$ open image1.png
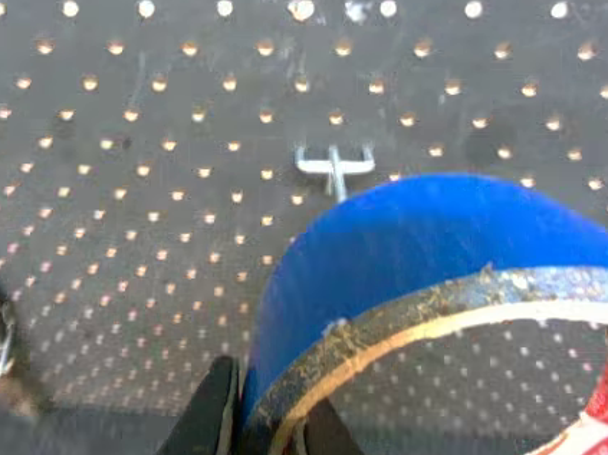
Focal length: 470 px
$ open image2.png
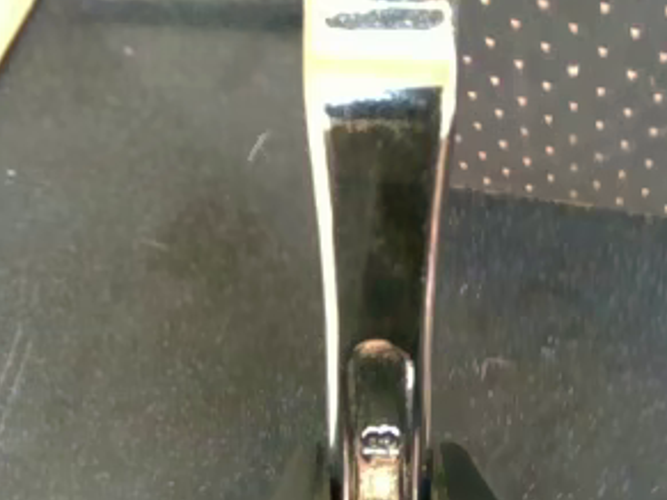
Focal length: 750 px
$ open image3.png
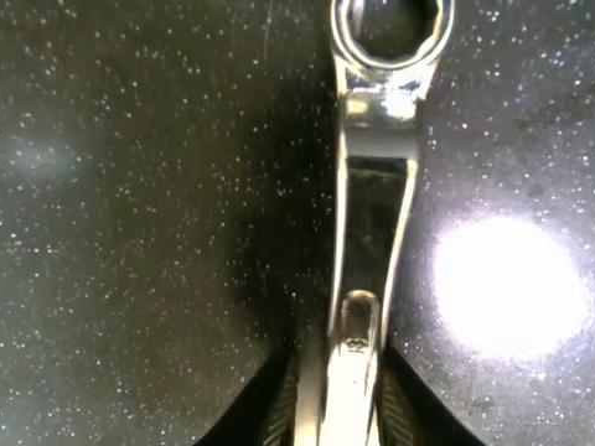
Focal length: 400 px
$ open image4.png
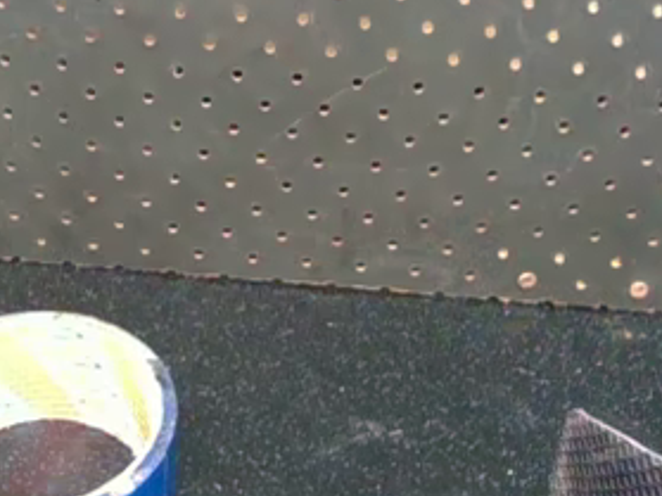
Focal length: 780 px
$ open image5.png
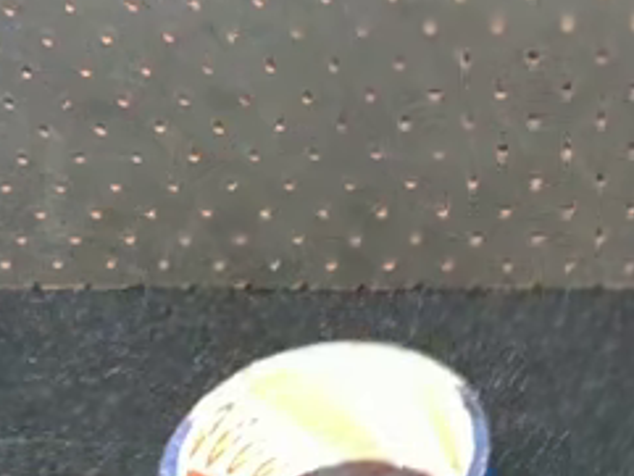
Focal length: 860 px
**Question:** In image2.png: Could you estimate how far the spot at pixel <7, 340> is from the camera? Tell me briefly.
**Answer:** The spot at pixel <7, 340> sits 20.1 inches from the camera.

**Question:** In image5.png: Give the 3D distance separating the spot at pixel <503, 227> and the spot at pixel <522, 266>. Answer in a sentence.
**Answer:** The spot at pixel <503, 227> and the spot at pixel <522, 266> sit about 0.8 inches from each other.

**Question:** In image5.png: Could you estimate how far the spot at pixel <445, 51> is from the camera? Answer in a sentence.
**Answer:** The range from the camera to the spot at pixel <445, 51> is 12.7 inches.

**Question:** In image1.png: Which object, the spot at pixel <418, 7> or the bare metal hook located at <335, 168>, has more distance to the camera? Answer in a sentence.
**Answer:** Checking the spot at pixel <418, 7> against the bare metal hook located at <335, 168>, the farther from the camera turns out to be the bare metal hook located at <335, 168>.

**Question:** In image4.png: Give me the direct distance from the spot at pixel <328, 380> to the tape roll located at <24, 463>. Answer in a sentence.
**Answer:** The actual distance between the spot at pixel <328, 380> and the tape roll located at <24, 463> is close to 5.0 inches.

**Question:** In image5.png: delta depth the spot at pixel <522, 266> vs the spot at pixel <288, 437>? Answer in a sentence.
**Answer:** The extra depth of the spot at pixel <522, 266> over the spot at pixel <288, 437> is 2.8 inches.

